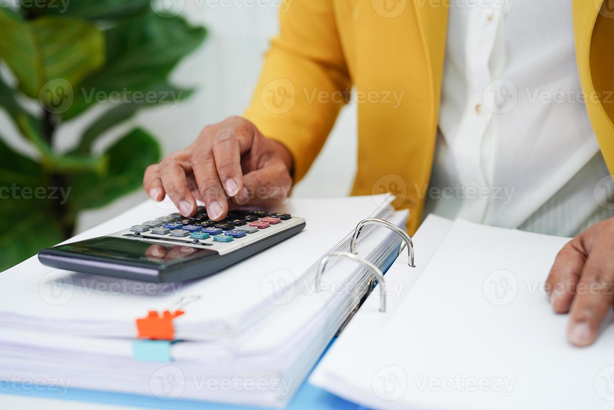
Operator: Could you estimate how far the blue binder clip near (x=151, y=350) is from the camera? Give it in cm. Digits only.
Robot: 43.7
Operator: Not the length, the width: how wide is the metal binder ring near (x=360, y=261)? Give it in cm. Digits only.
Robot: 4.6
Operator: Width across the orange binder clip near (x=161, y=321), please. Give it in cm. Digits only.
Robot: 2.2
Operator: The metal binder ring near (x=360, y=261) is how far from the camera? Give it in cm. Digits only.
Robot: 47.9
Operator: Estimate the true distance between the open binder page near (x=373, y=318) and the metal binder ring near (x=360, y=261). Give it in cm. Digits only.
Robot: 4.0
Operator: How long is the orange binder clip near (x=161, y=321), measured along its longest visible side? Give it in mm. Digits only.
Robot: 46
